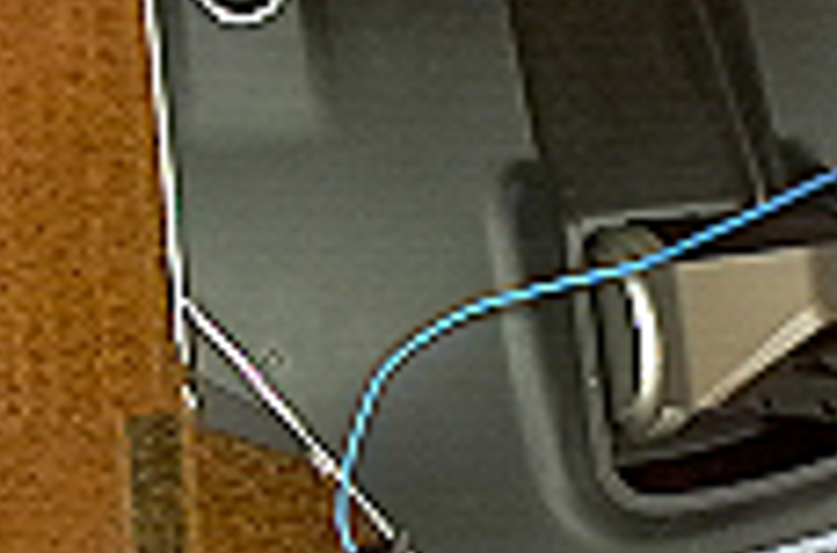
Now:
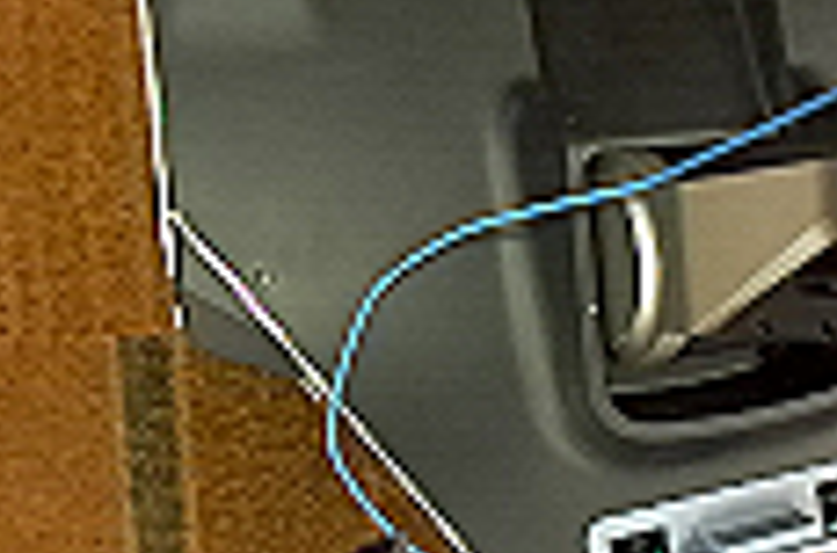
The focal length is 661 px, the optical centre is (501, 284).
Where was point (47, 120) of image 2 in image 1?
[63, 204]
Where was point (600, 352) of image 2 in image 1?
[605, 426]
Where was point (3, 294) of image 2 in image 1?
[16, 374]
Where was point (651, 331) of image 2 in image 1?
[654, 404]
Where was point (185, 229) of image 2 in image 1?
[199, 316]
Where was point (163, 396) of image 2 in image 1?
[171, 470]
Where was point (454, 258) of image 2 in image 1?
[459, 338]
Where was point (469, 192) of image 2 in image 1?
[472, 273]
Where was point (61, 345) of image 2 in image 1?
[69, 424]
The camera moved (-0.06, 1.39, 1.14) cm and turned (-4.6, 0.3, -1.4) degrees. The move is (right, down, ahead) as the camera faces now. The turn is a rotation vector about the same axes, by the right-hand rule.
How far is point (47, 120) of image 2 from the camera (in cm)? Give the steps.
Match in image 1: (63, 204)
Lens distortion: small
With the camera's turn undone = (63, 204) rotated by (4.6, -0.3, 1.4) degrees = (55, 138)
Disparity in y = 138 - 120 = 18 px
Pixels from centre = 138 - 284 = -146 px
Depth = (focal length * move down - pixels from centre * move ahead) / disparity = (661 * 1.39 - (-146) * 1.14) / 18 = (918.79 - (-166.44)) / 18 = 1085.23 / 18 = 60.3 cm
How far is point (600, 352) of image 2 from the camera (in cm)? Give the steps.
Match in image 1: (605, 426)
Lens distortion: small
With the camera's turn undone = (605, 426) rotated by (4.6, -0.3, 1.4) degrees = (597, 374)
Disparity in y = 374 - 352 = 22 px
Pixels from centre = 374 - 284 = 90 px
Depth = (focal length * move down - pixels from centre * move ahead) / disparity = (661 * 1.39 - 90 * 1.14) / 22 = (918.79 - 102.6) / 22 = 816.19 / 22 = 37.1 cm
